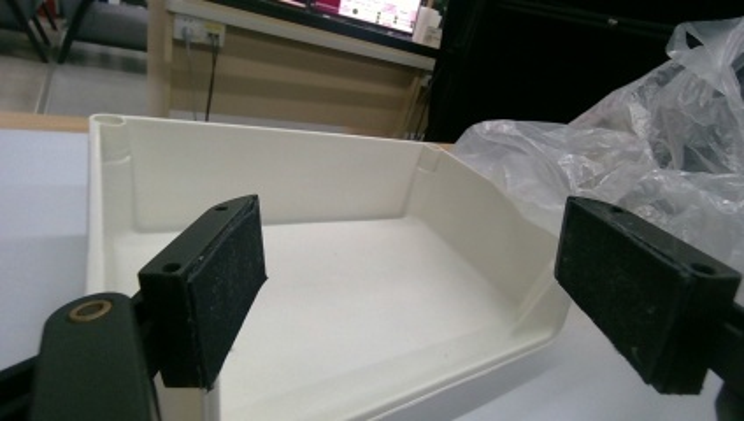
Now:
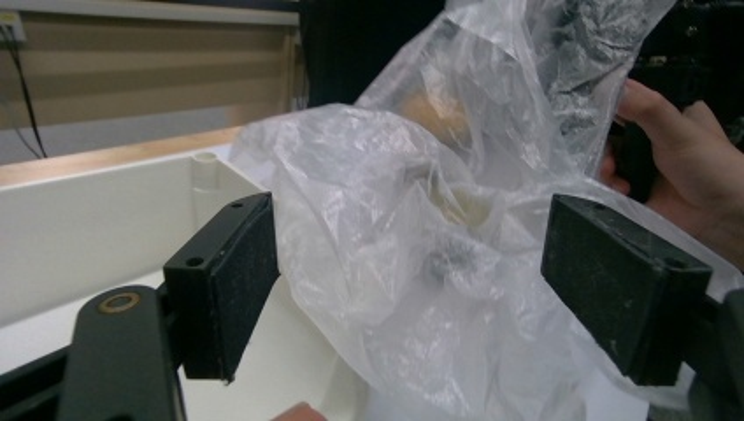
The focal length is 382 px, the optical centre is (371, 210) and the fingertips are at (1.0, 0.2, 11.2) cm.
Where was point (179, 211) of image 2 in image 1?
[398, 182]
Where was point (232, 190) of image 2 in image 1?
[446, 174]
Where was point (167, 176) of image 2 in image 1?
[399, 153]
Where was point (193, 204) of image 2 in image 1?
[413, 179]
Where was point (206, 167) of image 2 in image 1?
[432, 154]
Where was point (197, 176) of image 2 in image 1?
[423, 159]
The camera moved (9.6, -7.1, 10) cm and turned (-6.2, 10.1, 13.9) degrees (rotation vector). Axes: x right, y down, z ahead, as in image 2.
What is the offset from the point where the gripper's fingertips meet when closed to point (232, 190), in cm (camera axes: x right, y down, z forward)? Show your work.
Same point in image 1: (446, 174)
Lens distortion: small
With the camera's turn undone = (446, 174) rotated by (6.2, -10.1, -13.9) degrees = (363, 124)
Shift in x = 363 − 232 = 131 px
Pixels from centre = 363 − 371 = -8 px
Depth = (focal length × move right − pixels from centre × move ahead) ÷ shift = (382 × 9.6 − (-8) × 10) ÷ 131 = (3667.2 − (-80)) ÷ 131 = 3747.2 ÷ 131 = 28.6 cm
Right of the camera = (x − centre x) × depth ÷ focal length = (232 − 371) × 28.6 ÷ 382 = -10.4 cm
Down from the camera = (y − centre y) × depth ÷ focal length = (190 − 210) × 28.6 ÷ 382 = -1.5 cm
From the fingertips = (right, down, depth) − fingertips = (-10.4, -1.5, 28.6) − (1.0, 0.2, 11.2) = (-11.4, -1.7, 17.4) cm
Between the fingers? no
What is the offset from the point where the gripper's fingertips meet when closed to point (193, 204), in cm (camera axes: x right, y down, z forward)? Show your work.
Same point in image 1: (413, 179)
Lens distortion: small
With the camera's turn undone = (413, 179) rotated by (6.2, -10.1, -13.9) degrees = (332, 136)
Shift in x = 332 − 193 = 139 px
Pixels from centre = 332 − 371 = -39 px
Depth = (focal length × move right − pixels from centre × move ahead) ÷ shift = (382 × 9.6 − (-39) × 10) ÷ 139 = (3667.2 − (-390)) ÷ 139 = 4057.2 ÷ 139 = 29.2 cm
Right of the camera = (x − centre x) × depth ÷ focal length = (193 − 371) × 29.2 ÷ 382 = -13.6 cm
Down from the camera = (y − centre y) × depth ÷ focal length = (204 − 210) × 29.2 ÷ 382 = -0.5 cm
From the fingertips = (right, down, depth) − fingertips = (-13.6, -0.5, 29.2) − (1.0, 0.2, 11.2) = (-14.6, -0.7, 18.0) cm
Between the fingers? no
